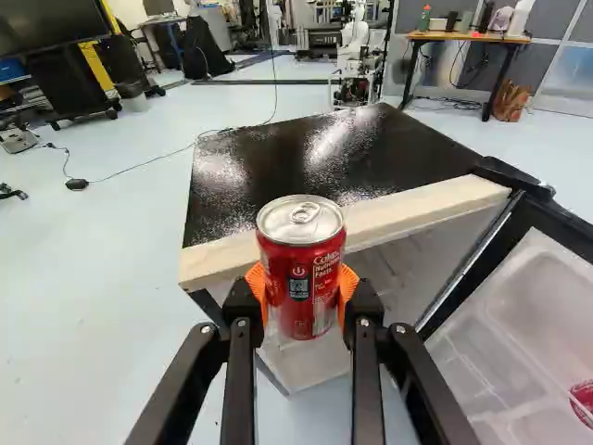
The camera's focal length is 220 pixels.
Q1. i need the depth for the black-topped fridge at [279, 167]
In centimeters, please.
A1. 38.1 centimeters.

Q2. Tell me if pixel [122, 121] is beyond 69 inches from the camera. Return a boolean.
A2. true

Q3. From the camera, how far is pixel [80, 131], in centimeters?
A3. About 294.8 centimeters from the camera.

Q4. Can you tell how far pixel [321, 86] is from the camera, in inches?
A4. It's roughly 143.9 inches from the lens.

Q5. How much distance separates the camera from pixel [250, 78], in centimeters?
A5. Maybe 432.1 centimeters.

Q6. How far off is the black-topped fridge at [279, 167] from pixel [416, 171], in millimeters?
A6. Around 220 millimeters.

